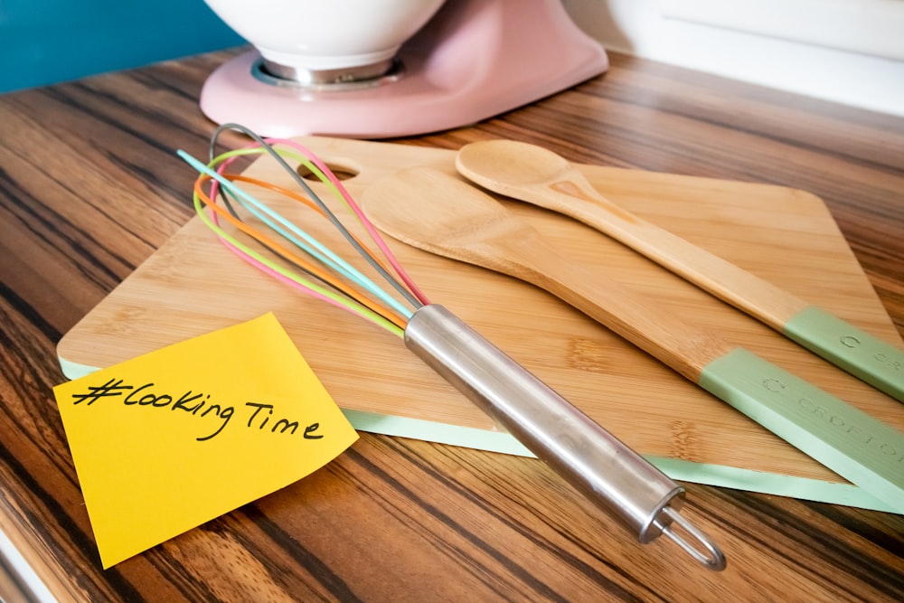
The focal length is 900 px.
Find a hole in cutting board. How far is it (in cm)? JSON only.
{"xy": [334, 167], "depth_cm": 39.0}
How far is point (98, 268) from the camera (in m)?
0.329
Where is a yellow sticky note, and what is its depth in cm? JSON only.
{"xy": [195, 433], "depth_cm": 25.5}
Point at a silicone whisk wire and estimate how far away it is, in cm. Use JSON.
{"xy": [283, 231], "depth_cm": 32.7}
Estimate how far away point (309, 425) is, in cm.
25.8
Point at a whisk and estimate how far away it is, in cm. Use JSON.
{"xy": [436, 336], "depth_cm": 25.3}
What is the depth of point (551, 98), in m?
0.493
